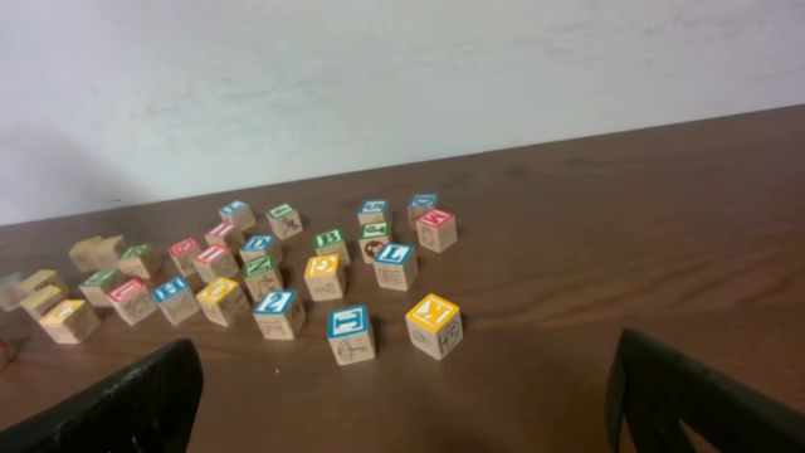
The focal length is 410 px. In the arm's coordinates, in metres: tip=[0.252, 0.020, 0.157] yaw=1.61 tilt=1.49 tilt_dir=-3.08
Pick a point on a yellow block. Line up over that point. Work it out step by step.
Yellow block: pixel (432, 313)
Spot straight below the gripper: below the image
Error right in the image ~ -0.003 m
Error up in the image ~ 0.162 m
Image right, in the arm's axes = (cos(yaw), sin(yaw)) = (cos(1.61), sin(1.61)) = (-0.039, 0.999)
Image up, in the arm's axes = (-sin(yaw), cos(yaw)) = (-0.999, -0.039)
Move = error right * image right + error up * image up = -0.003 * (-0.039, 0.999) + 0.162 * (-0.999, -0.039) = (-0.162, -0.009) m
Target = tip + move = (0.252, 0.020) + (-0.162, -0.009) = (0.090, 0.011) m
Distance to move = sqrt((-0.162)**2 + (-0.009)**2) = 0.162 m
Lined up to begin with (within 0.02 m)? 0.162 >= 0.02, so no
